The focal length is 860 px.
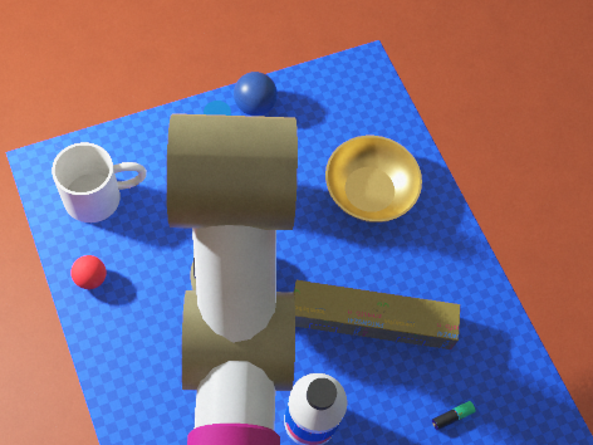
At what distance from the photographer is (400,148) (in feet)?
3.588

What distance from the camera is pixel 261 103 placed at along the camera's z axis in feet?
3.597

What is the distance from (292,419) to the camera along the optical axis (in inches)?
35.34

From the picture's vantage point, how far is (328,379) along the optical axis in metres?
0.893

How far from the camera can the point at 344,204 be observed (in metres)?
1.079

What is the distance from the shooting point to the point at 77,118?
2.073 meters

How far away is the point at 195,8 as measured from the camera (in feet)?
7.336

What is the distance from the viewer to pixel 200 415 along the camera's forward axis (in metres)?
0.617

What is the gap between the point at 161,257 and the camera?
104.4 centimetres
